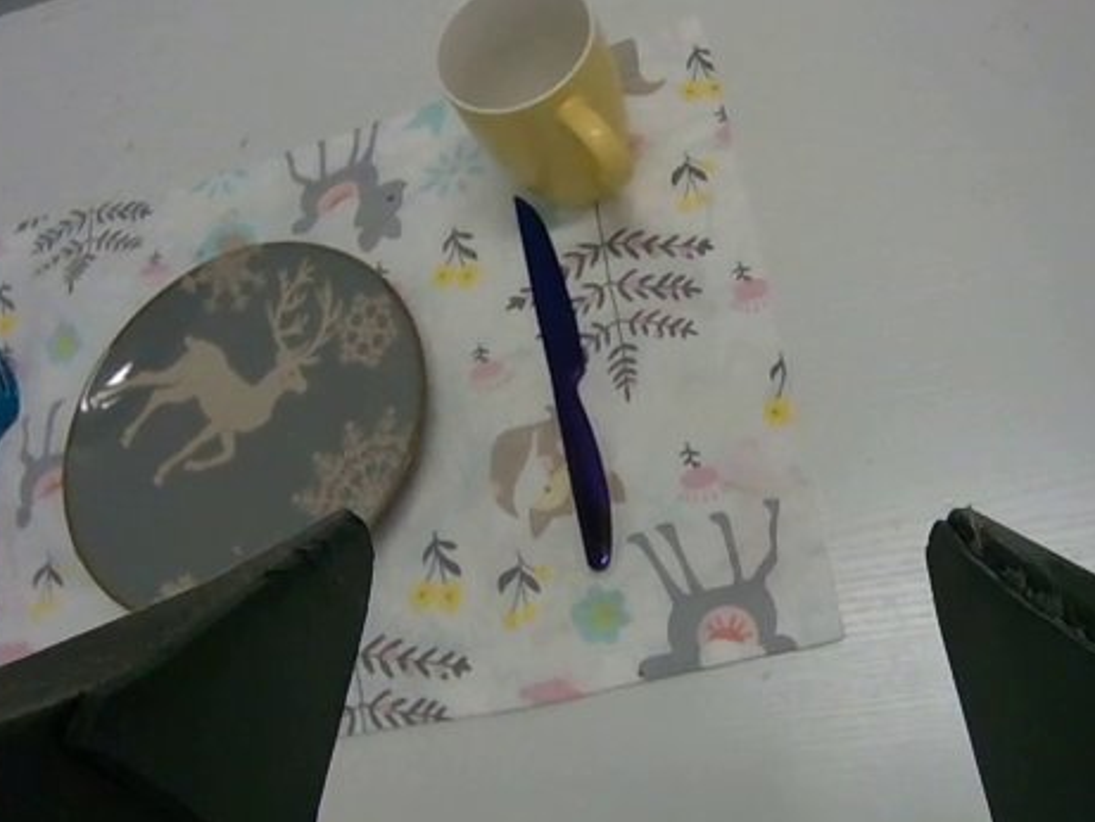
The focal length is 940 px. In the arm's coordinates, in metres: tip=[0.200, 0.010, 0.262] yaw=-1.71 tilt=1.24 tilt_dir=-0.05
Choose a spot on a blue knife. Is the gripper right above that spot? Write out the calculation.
Blue knife: pixel (549, 293)
Where the gripper would land: (809, 672)
Offset right in the picture ≈ -0.122 m
Offset up in the picture ≈ 0.193 m
Picture right, in the arm's axes = (cos(yaw), sin(yaw)) = (cos(-1.71), sin(-1.71)) = (-0.139, -0.990)
Picture up, in the arm's axes = (-sin(yaw), cos(yaw)) = (0.990, -0.139)
Move = offset right * picture right + offset up * picture up = -0.122 * (-0.139, -0.990) + 0.193 * (0.990, -0.139) = (0.208, 0.094) m
New position = tip + move = (0.200, 0.010) + (0.208, 0.094) = (0.408, 0.104) m
Length of the move = sqrt(0.208^2 + 0.094^2) = 0.228 m
Lined up (within 0.02 m)? 0.228 >= 0.02, so no
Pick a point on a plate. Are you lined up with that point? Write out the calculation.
Plate: pixel (255, 400)
Where the gripper would land: (809, 672)
Offset right in the picture ≈ -0.287 m
Offset up in the picture ≈ 0.148 m
Picture right, in the arm's axes = (cos(yaw), sin(yaw)) = (cos(-1.71), sin(-1.71)) = (-0.139, -0.990)
Picture up, in the arm's axes = (-sin(yaw), cos(yaw)) = (0.990, -0.139)
Move = offset right * picture right + offset up * picture up = -0.287 * (-0.139, -0.990) + 0.148 * (0.990, -0.139) = (0.186, 0.264) m
New position = tip + move = (0.200, 0.010) + (0.186, 0.264) = (0.386, 0.274) m
Length of the move = sqrt(0.186^2 + 0.264^2) = 0.323 m
Lined up (within 0.02 m)? 0.323 >= 0.02, so no
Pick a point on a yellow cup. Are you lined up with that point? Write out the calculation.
Yellow cup: pixel (523, 55)
Where the gripper would land: (809, 672)
Offset right in the picture ≈ -0.117 m
Offset up in the picture ≈ 0.295 m
Picture right, in the arm's axes = (cos(yaw), sin(yaw)) = (cos(-1.71), sin(-1.71)) = (-0.139, -0.990)
Picture up, in the arm's axes = (-sin(yaw), cos(yaw)) = (0.990, -0.139)
Move = offset right * picture right + offset up * picture up = -0.117 * (-0.139, -0.990) + 0.295 * (0.990, -0.139) = (0.308, 0.075) m
New position = tip + move = (0.200, 0.010) + (0.308, 0.075) = (0.508, 0.085) m
Length of the move = sqrt(0.308^2 + 0.075^2) = 0.317 m
Lined up (within 0.02 m)? 0.317 >= 0.02, so no
